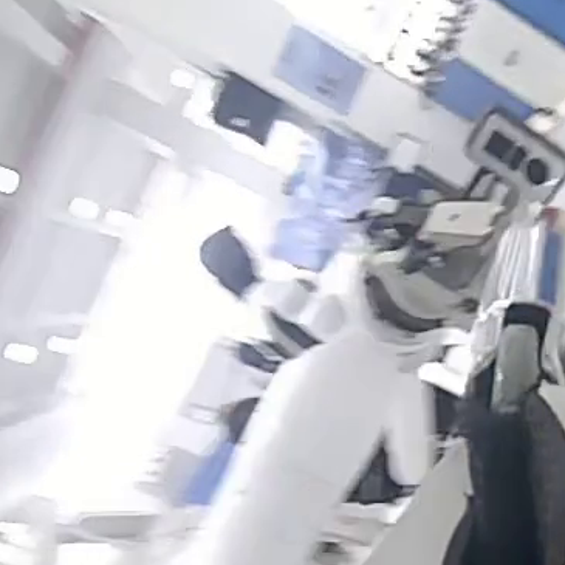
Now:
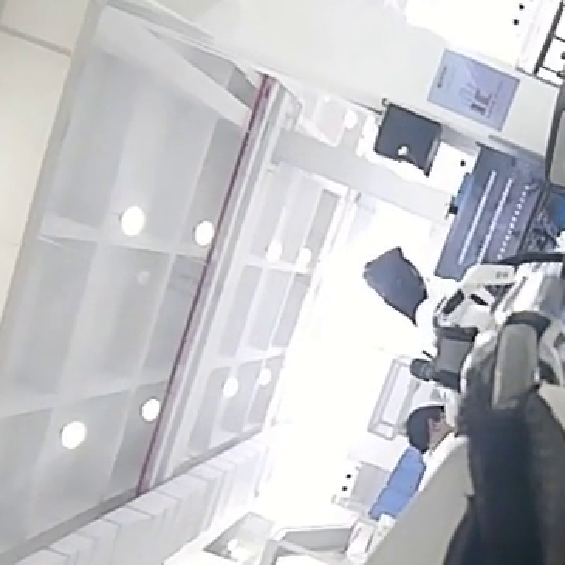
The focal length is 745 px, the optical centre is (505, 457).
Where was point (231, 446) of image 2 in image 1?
[16, 419]
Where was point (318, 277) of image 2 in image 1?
[129, 243]
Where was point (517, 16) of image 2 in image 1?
[372, 3]
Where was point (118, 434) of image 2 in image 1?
out of view
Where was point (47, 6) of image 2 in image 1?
out of view
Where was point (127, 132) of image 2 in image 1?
out of view
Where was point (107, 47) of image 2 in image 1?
out of view
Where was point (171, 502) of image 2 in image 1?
out of view
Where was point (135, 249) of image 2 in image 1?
out of view
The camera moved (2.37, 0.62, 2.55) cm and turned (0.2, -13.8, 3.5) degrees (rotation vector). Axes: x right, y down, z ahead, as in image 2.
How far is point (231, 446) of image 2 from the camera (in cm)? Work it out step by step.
Match in image 1: (16, 419)
Lens distortion: too large to triangulate
Depth ≈ 659.1 cm
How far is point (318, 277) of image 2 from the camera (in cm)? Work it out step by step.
Match in image 1: (129, 243)
Lens distortion: too large to triangulate
Depth ≈ 636.4 cm
